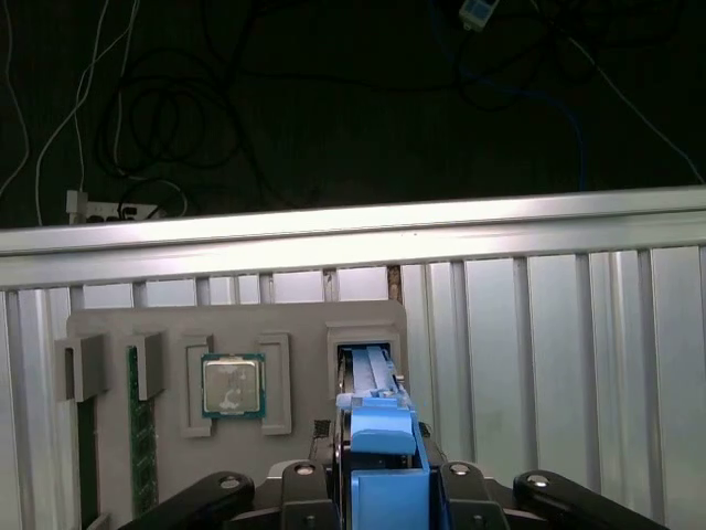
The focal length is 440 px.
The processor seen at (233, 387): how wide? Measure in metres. 0.04 m
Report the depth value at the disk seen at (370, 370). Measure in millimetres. 185 mm
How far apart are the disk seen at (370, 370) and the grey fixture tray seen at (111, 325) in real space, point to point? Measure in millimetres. 173 mm
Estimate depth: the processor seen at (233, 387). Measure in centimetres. 25 cm
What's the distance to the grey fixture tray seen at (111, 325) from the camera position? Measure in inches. 10 in
